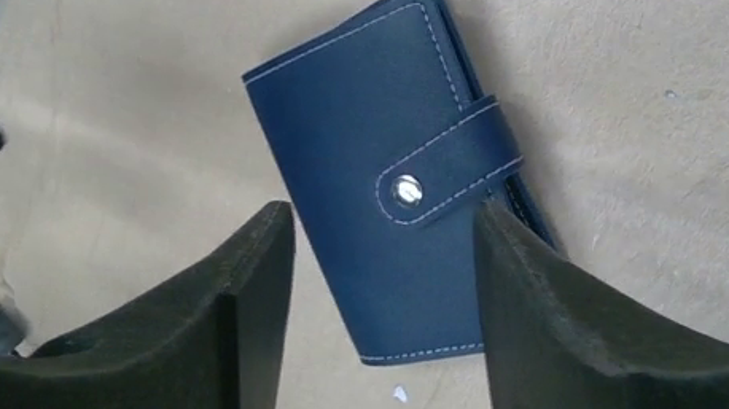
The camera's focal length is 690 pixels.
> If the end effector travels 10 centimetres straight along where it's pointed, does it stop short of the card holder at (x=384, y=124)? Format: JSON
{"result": false}
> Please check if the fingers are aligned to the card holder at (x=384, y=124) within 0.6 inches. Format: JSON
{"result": false}
